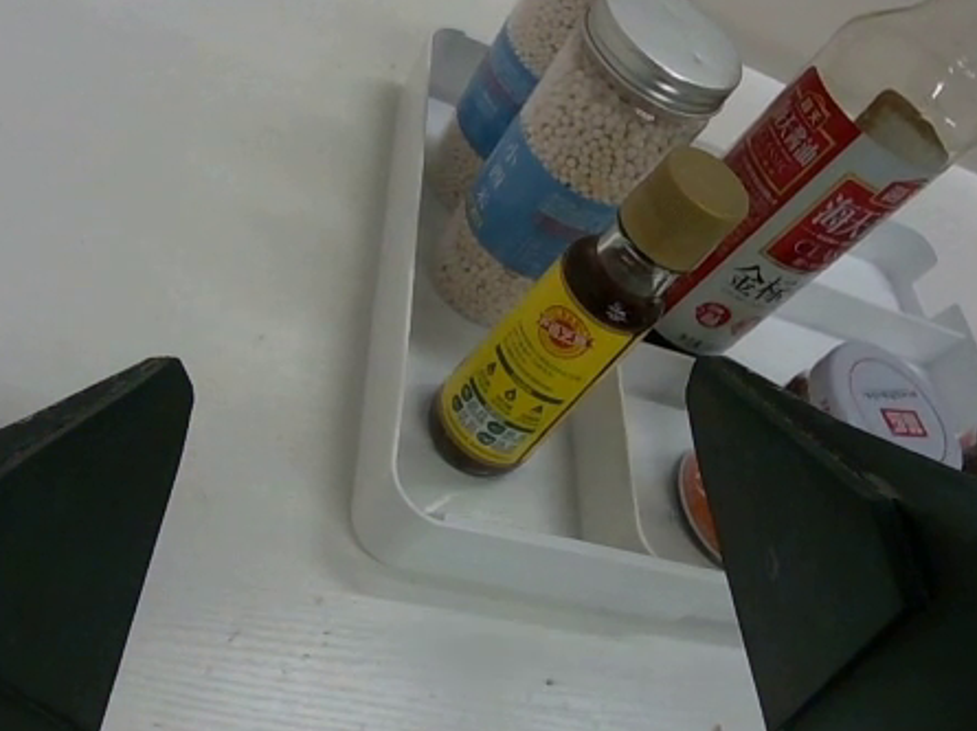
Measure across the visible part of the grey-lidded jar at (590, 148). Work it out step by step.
Physical span ≈ 15.4 cm
Endpoints: (469, 316), (693, 6)
Span in pixels = √((693 − 469)² + (316 − 6)²) = 382 px
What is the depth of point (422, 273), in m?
0.382
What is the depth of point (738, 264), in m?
0.347
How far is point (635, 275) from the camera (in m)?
0.256
